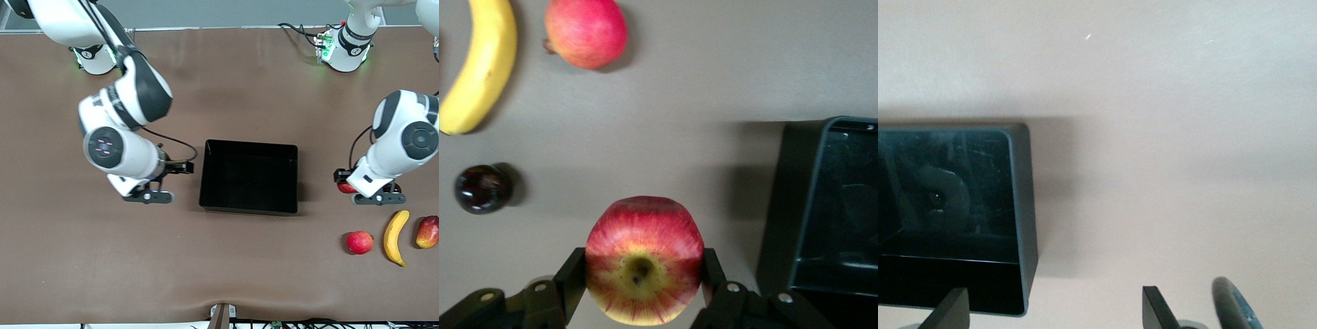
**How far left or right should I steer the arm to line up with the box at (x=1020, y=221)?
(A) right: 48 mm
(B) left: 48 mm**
B

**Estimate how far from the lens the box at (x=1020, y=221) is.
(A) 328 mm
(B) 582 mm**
A

